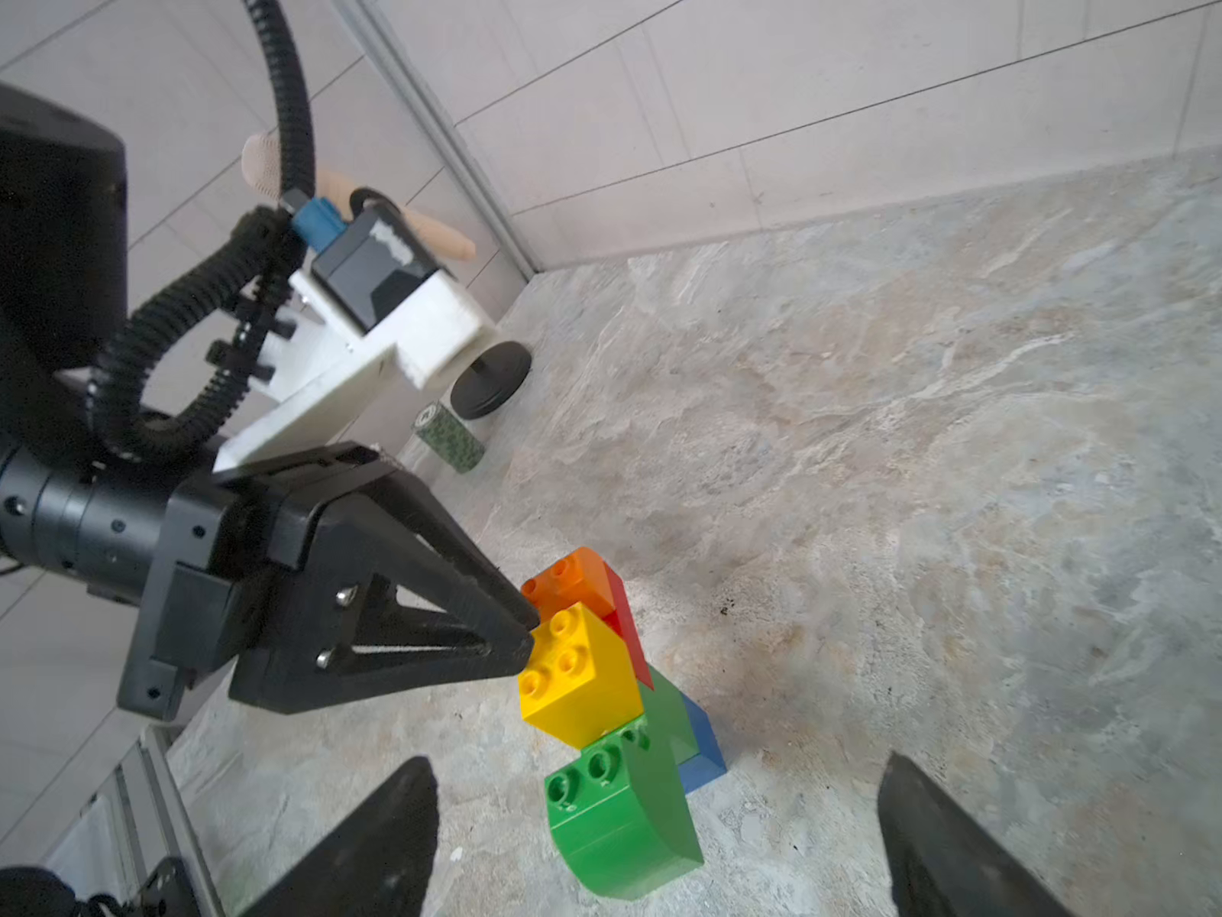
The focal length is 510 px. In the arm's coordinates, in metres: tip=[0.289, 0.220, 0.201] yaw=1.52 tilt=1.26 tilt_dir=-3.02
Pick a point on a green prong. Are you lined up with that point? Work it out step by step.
Green prong: pixel (620, 818)
Where the gripper would land if it went straight down: (857, 909)
Gap right in the image ≈ -0.046 m
Gap up in the image ≈ 0.011 m
Image right, in the arm's axes = (cos(yaw), sin(yaw)) = (cos(1.52), sin(1.52)) = (0.051, 0.999)
Image up, in the arm's axes = (-sin(yaw), cos(yaw)) = (-0.999, 0.051)
Move = gap right × image right + gap up × image up = -0.046 × (0.051, 0.999) + 0.011 × (-0.999, 0.051) = (-0.013, -0.045) m
Goal = tip + move = (0.289, 0.220) + (-0.013, -0.045) = (0.276, 0.175) m
Length of the move = √((-0.013)² + (-0.045)²) = 0.047 m
Lined up (within 0.02 m)? 0.047 ≥ 0.02, so no
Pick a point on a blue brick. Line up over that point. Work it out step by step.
Blue brick: pixel (709, 752)
Where the gripper would land if it went straight down: (857, 909)
Gap right in the image ≈ -0.054 m
Gap up in the image ≈ 0.059 m
Image right, in the arm's axes = (cos(yaw), sin(yaw)) = (cos(1.52), sin(1.52)) = (0.051, 0.999)
Image up, in the arm's axes = (-sin(yaw), cos(yaw)) = (-0.999, 0.051)
Move = gap right × image right + gap up × image up = -0.054 × (0.051, 0.999) + 0.059 × (-0.999, 0.051) = (-0.062, -0.051) m
Goal = tip + move = (0.289, 0.220) + (-0.062, -0.051) = (0.227, 0.169) m
Length of the move = √((-0.062)² + (-0.051)²) = 0.080 m
Already lined up (within 0.02 m)? 0.080 ≥ 0.02, so no
